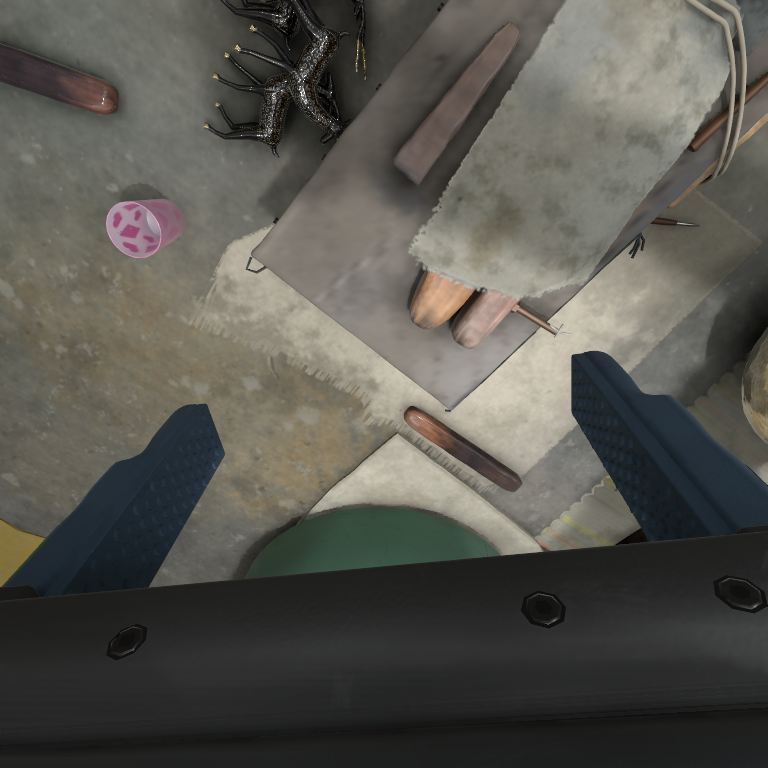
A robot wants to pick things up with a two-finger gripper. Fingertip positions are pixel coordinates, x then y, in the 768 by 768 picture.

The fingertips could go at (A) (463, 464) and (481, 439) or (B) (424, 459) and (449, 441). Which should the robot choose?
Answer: A

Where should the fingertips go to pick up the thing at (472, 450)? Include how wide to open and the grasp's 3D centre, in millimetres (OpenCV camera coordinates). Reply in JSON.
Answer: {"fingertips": [[447, 460], [477, 431]], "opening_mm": 70, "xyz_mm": [121, 96, 758]}

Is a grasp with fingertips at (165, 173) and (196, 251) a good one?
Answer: No

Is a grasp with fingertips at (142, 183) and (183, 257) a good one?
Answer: Yes

